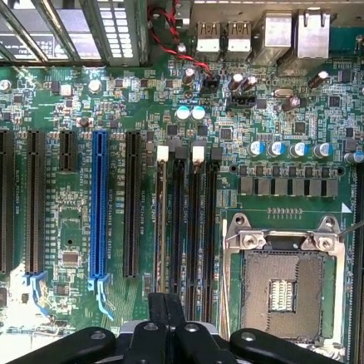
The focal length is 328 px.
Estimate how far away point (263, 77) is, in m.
0.203
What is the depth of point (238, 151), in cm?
20.5
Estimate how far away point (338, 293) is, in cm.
20.4
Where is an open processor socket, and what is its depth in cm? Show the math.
Location: (282, 287)
Edges: (222, 284), (343, 287)
Apparent size = √((343 − 222)² + (287 − 284)²) = 121 px
True size ≈ 7.7 cm
Depth = focal length × true size ÷ apparent size = 328 × 7.7 ÷ 121 = 20.9 cm
